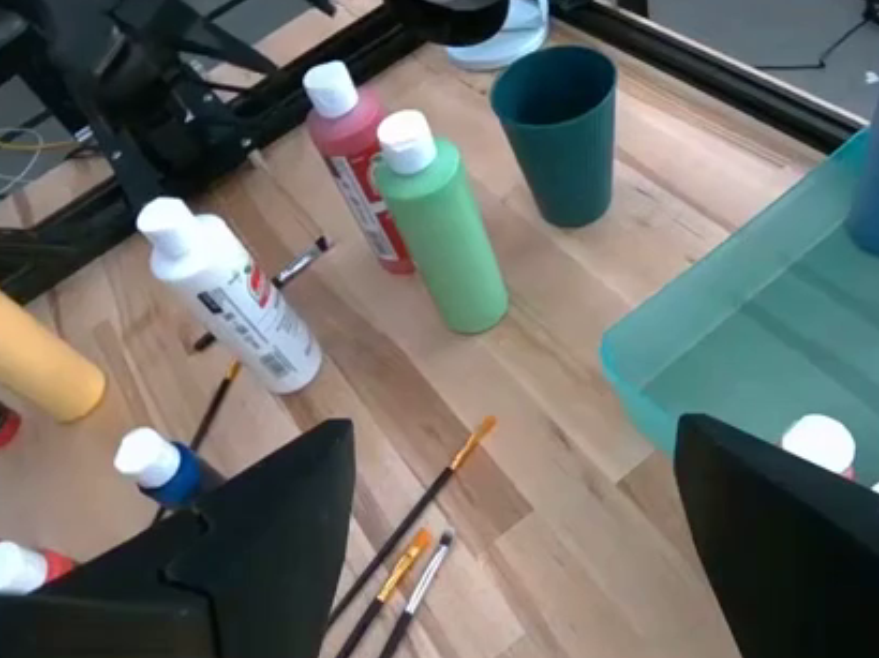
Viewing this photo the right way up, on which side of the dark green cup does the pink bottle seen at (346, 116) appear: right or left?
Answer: left
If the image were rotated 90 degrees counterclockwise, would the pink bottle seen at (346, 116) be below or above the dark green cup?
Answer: below
